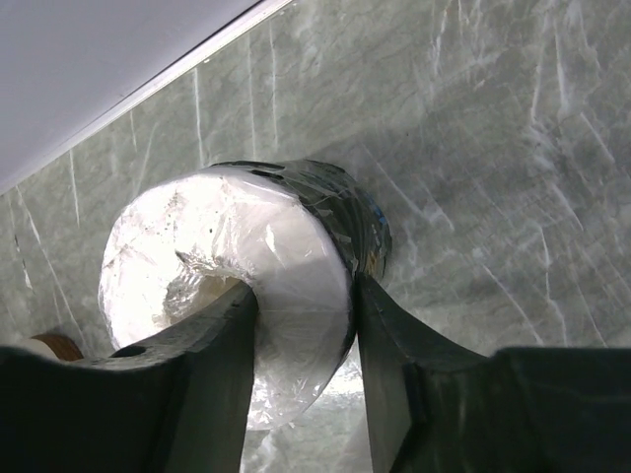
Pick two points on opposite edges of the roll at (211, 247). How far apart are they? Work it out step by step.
Actual span ≈ 9.0 cm
Endpoints: (134, 200), (353, 334)
Apparent span = √((353 - 134)² + (334 - 200)²) = 257 px
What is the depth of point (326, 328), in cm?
12.7
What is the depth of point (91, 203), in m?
0.33
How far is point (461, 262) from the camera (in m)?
0.21
